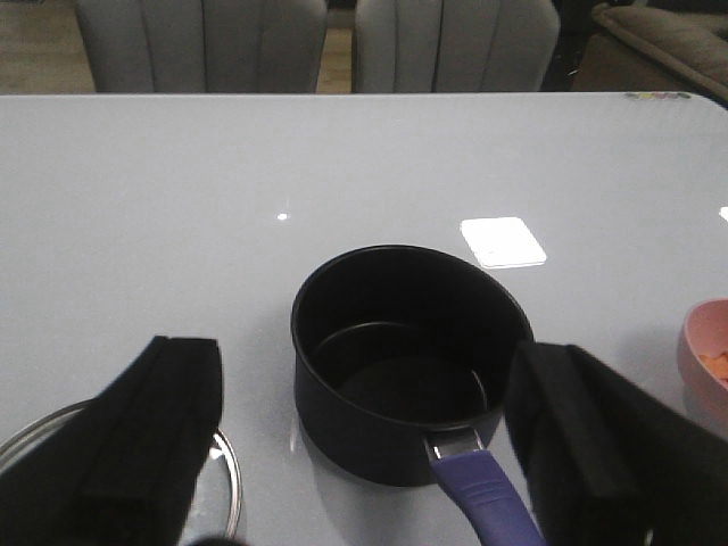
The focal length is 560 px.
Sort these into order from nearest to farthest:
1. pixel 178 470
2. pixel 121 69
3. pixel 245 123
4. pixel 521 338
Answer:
pixel 178 470 → pixel 521 338 → pixel 245 123 → pixel 121 69

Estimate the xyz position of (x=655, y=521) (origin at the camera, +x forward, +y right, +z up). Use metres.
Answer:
(0.074, 0.038, -0.036)

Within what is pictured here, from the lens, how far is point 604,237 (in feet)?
2.123

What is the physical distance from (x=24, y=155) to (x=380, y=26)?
0.759m

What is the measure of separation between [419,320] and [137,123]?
475 mm

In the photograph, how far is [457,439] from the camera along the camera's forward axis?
13.15 inches

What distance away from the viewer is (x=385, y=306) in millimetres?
481

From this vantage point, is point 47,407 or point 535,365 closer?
point 535,365

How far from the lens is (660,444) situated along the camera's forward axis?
75mm

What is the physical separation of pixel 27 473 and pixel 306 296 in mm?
340

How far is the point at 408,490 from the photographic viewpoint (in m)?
0.384

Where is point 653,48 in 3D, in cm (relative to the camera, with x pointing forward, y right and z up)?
(153.2, 78.6, 54.3)

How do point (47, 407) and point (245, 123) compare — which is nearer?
point (47, 407)

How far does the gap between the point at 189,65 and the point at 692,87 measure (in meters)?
1.239

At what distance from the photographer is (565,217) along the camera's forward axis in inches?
26.41

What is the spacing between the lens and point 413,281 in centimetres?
45.9

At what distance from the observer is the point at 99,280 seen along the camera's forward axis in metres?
0.506

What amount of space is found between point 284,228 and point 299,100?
305 millimetres

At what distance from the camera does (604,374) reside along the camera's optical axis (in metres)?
0.092

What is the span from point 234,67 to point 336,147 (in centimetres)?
60.5

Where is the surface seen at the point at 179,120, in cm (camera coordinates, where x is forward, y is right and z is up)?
(74.4, -24.7, 17.0)

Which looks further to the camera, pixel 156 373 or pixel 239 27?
pixel 239 27

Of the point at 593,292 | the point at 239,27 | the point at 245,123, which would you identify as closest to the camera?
the point at 593,292
